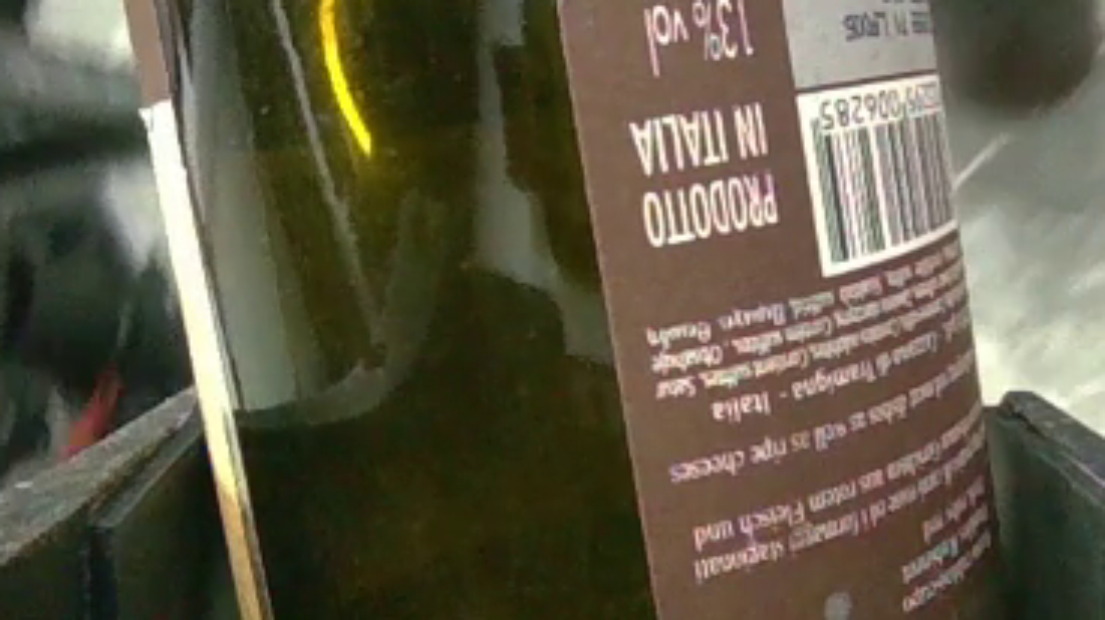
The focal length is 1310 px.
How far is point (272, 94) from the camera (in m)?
0.09
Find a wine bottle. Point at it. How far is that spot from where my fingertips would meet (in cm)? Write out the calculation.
Where the fingertips would meet: at (644, 411), depth ≈ 14.9 cm
Wine bottle: at (600, 133), depth ≈ 9.2 cm
Forward = object depth - fingertip depth = 9.2 - 14.9 = -5.7 cm
Right of the fingertips ≈ -0.1 cm
Down from the fingertips ≈ -2.7 cm
Straight-line distance = sqrt(forward^2 + right^2 + down^2) = sqrt((-5.7)^2 + (-0.1)^2 + (-2.7)^2) = 6.3 cm
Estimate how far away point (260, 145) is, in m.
0.10
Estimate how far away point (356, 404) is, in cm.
9.4
